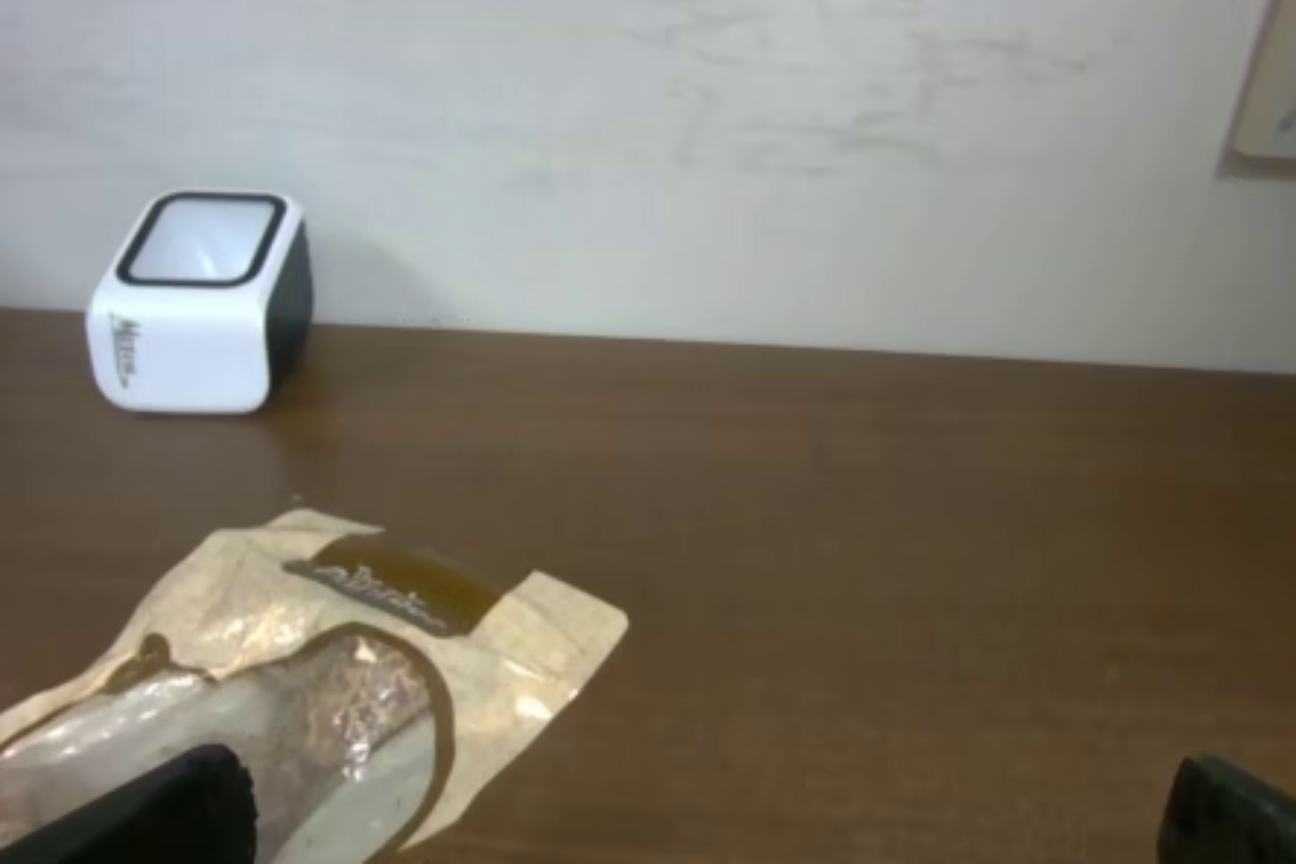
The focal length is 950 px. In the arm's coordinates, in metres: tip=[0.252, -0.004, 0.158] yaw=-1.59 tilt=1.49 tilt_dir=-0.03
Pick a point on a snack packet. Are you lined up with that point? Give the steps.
Snack packet: at (313, 649)
Spot straight below the gripper: below the image
Offset right in the image: about -0.121 m
Offset up in the image: about 0.172 m
Image right, in the arm's axes = (cos(yaw), sin(yaw)) = (cos(-1.59), sin(-1.59)) = (-0.019, -1.000)
Image up, in the arm's axes = (-sin(yaw), cos(yaw)) = (1.000, -0.019)
Move = offset right * image right + offset up * image up = -0.121 * (-0.019, -1.000) + 0.172 * (1.000, -0.019) = (0.174, 0.118) m
Goal = tip + move = (0.252, -0.004) + (0.174, 0.118) = (0.426, 0.114) m
Length of the move = sqrt(0.174^2 + 0.118^2) = 0.210 m
Lined up (within 0.02 m)? 0.210 >= 0.02, so no
